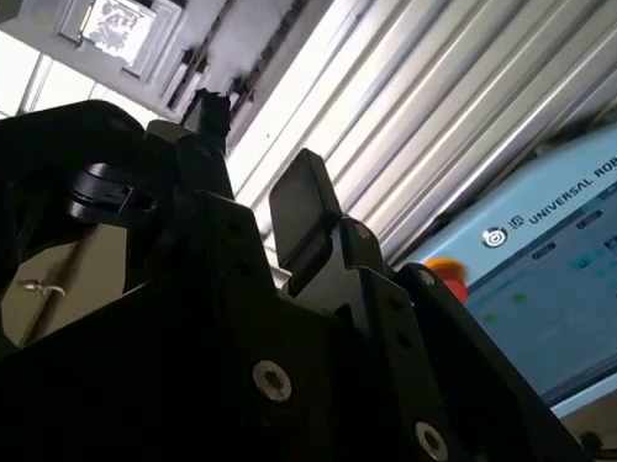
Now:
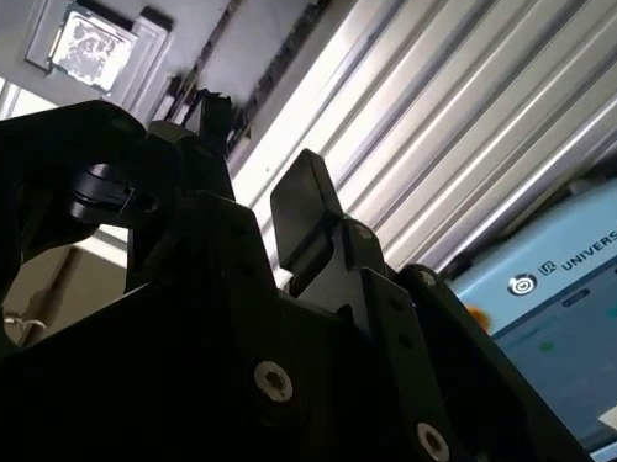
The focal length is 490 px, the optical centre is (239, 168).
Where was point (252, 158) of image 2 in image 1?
[254, 125]
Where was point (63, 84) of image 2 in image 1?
[91, 55]
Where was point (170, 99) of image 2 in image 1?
[184, 66]
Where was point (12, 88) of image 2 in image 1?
[46, 59]
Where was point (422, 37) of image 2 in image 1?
[402, 15]
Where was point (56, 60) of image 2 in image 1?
[86, 34]
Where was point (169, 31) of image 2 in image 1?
[183, 8]
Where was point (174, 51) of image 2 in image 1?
[187, 26]
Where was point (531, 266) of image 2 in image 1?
[502, 220]
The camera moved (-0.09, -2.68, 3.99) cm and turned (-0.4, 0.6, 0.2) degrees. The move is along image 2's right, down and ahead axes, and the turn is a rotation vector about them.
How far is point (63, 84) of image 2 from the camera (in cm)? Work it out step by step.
Match in image 1: (91, 55)
Lens distortion: small
Corrected for the turn = (91, 55) rotated by (0.4, -0.6, -0.2) degrees = (85, 52)
Disparity in y = 52 - 84 = -32 px
Pixels from centre = 52 - 168 = -116 px
Depth = (focal length × move down - pixels from centre × move ahead) / disparity = (490 × (-2.68) - (-116) × 3.99) / (-32) = (-1313.2 - (-462.84)) / (-32) = -850.36 / (-32) = 26.6 cm
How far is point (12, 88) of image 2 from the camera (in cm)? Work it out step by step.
Match in image 1: (46, 59)
Lens distortion: small
Corrected for the turn = (46, 59) rotated by (0.4, -0.6, -0.2) degrees = (39, 56)
Disparity in y = 56 - 88 = -32 px
Pixels from centre = 56 - 168 = -112 px
Depth = (focal length × move down - pixels from centre × move ahead) / disparity = (490 × (-2.68) - (-112) × 3.99) / (-32) = (-1313.2 - (-446.88)) / (-32) = -866.32 / (-32) = 27.1 cm
